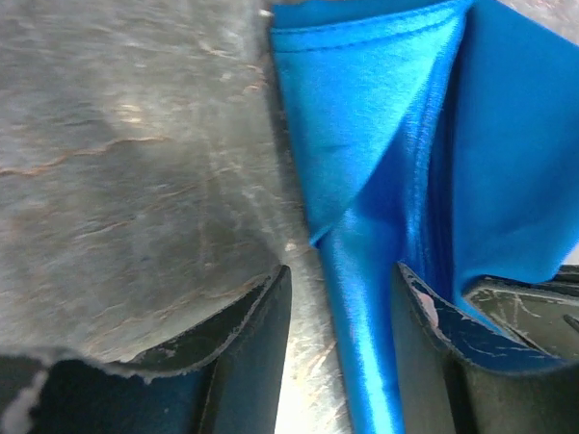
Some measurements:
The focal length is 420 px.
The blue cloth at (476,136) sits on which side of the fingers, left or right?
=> I'd say right.
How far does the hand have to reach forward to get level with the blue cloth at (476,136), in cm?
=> It's 4.1 cm.
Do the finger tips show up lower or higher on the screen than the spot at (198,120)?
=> The finger tips are lower in the frame.
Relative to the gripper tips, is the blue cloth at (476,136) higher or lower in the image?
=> The blue cloth at (476,136) is higher in the image.
